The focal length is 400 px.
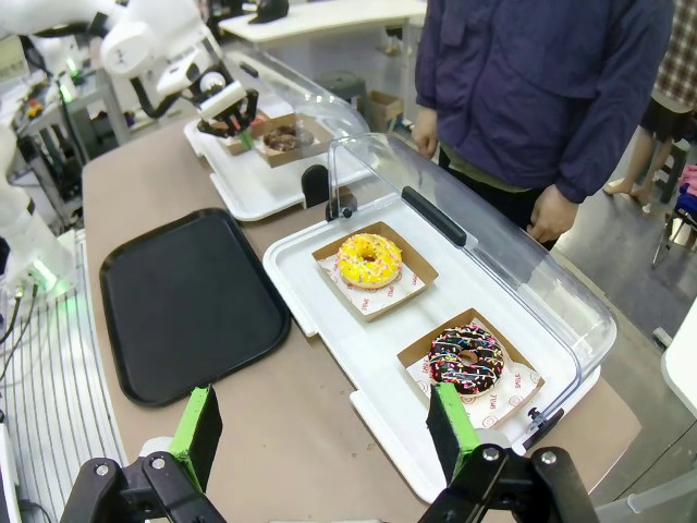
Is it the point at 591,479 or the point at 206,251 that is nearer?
the point at 591,479

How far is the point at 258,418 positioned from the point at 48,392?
1.323ft

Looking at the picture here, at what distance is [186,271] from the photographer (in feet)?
2.081

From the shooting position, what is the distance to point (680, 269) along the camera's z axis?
1507 millimetres

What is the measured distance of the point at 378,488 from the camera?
391 millimetres

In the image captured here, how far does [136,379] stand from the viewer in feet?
1.684

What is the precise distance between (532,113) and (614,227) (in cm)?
168.4

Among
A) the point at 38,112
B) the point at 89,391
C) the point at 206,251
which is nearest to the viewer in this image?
the point at 89,391

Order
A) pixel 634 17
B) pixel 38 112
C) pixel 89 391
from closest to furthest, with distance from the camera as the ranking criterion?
pixel 634 17
pixel 89 391
pixel 38 112

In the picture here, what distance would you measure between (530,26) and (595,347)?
0.464 metres

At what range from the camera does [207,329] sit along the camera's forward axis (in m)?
0.558

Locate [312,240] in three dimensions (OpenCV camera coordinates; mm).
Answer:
(-50, -55, 642)

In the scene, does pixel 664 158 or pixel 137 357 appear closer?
pixel 137 357

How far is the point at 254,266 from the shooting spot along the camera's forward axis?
619 mm

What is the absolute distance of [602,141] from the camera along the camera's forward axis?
1.650 ft

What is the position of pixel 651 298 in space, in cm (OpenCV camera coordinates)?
(145.7, 11.4, 147.0)

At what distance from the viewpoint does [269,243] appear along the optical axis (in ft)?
2.181

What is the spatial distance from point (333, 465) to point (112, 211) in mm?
696

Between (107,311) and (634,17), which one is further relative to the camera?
(107,311)

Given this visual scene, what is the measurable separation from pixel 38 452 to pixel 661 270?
2376 mm

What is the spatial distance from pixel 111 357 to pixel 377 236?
1.497 feet

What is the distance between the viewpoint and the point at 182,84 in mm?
503

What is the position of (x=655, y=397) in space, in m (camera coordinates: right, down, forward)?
(1.237, 0.488, 1.169)
